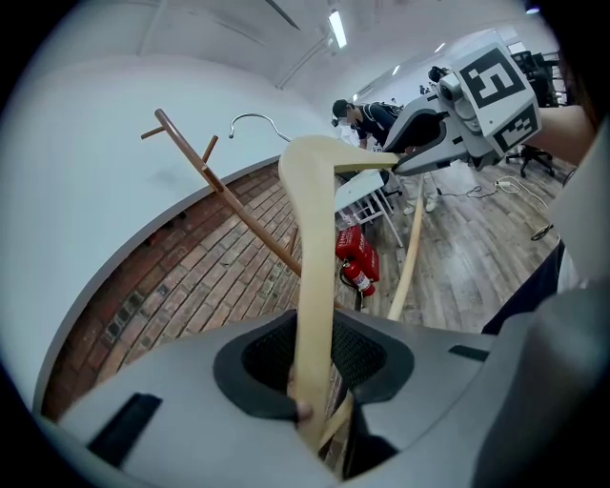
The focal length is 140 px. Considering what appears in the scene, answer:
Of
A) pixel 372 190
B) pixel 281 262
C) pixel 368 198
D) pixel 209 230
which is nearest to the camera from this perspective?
pixel 209 230

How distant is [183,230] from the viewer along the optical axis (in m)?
0.503

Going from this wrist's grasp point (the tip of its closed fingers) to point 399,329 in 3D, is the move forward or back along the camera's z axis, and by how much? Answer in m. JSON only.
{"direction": "back", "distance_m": 0.040}

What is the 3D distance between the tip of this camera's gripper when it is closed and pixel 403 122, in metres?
0.252

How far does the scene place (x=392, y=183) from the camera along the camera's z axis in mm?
2505

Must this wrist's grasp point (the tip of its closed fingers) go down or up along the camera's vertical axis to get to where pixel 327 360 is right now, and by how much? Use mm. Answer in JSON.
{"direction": "down", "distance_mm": 37}

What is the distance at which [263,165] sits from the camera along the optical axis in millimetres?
901

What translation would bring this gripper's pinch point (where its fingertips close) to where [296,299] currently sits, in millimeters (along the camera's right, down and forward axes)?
(-60, 278, 683)

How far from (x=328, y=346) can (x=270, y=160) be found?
1.092 metres

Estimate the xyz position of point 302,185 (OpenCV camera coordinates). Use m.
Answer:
(-0.003, -0.046, 0.111)

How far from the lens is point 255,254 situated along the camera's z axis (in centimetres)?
72.1

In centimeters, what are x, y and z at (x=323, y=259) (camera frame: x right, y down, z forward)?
(1.2, 1.2, 9.9)

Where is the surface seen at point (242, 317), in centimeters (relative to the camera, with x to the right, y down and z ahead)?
(-27.4, 32.8, 55.2)

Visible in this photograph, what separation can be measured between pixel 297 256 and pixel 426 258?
1.157 metres

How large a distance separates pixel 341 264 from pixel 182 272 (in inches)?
44.80

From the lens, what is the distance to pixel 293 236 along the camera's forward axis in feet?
1.488

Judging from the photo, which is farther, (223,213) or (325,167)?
(223,213)

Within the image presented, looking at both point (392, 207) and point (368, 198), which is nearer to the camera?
point (368, 198)

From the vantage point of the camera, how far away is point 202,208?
1.943 ft

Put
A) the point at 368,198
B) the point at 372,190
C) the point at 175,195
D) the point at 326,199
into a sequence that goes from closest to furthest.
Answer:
1. the point at 326,199
2. the point at 175,195
3. the point at 372,190
4. the point at 368,198

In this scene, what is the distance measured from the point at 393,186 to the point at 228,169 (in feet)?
9.248

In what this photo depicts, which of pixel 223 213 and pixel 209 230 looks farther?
pixel 223 213

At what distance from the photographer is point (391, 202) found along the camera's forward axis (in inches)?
82.81

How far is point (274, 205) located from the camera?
37.28 inches

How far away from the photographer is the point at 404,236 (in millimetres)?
1448

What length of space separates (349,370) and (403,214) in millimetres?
2124

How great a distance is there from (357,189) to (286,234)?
0.895 m
